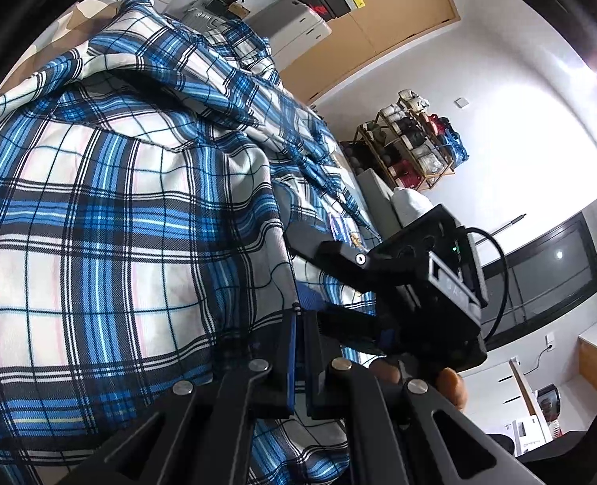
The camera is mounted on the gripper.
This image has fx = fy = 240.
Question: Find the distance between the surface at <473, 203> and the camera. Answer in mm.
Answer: 1350mm

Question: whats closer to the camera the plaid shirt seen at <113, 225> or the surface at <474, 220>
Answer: the plaid shirt seen at <113, 225>

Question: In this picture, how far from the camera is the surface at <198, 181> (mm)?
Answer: 173mm

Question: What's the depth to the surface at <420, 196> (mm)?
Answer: 497mm

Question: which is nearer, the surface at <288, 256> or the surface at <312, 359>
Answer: the surface at <312, 359>

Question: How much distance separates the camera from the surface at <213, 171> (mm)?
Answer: 192mm

